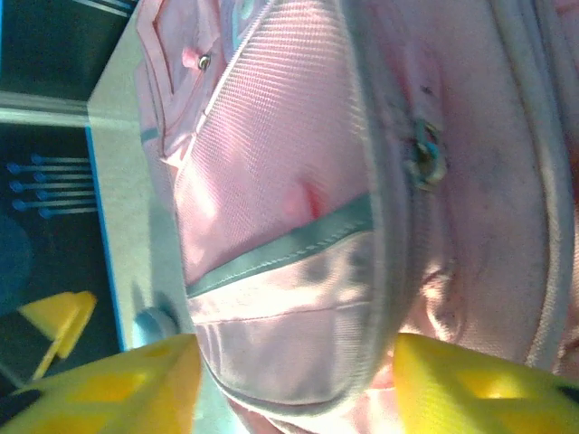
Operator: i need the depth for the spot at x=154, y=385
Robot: Approximately 66 millimeters
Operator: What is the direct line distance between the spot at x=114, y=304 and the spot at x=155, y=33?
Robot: Approximately 614 millimeters
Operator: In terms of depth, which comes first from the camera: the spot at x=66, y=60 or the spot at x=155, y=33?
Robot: The spot at x=155, y=33
